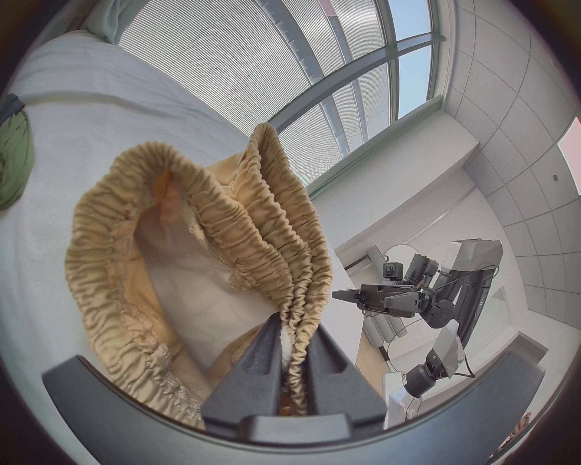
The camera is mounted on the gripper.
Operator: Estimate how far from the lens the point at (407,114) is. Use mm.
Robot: 1429 mm.
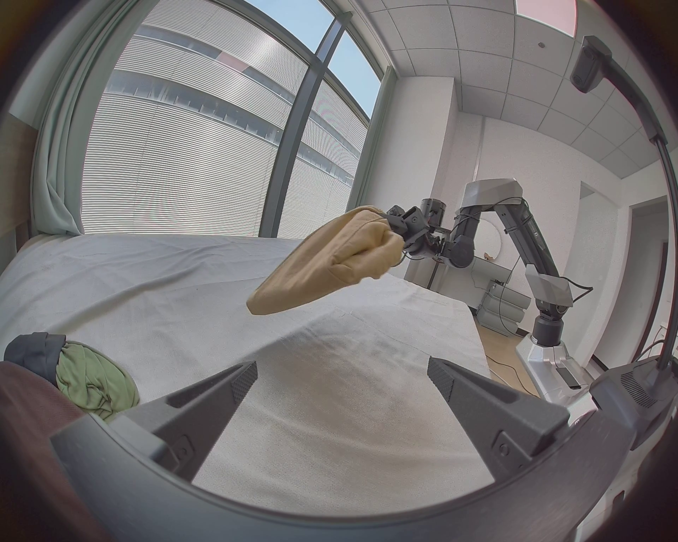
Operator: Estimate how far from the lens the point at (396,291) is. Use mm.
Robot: 873 mm.
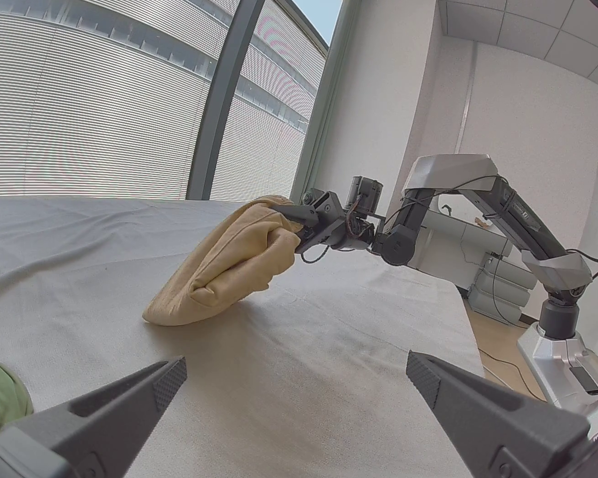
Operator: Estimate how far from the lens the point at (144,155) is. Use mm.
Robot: 1092 mm.
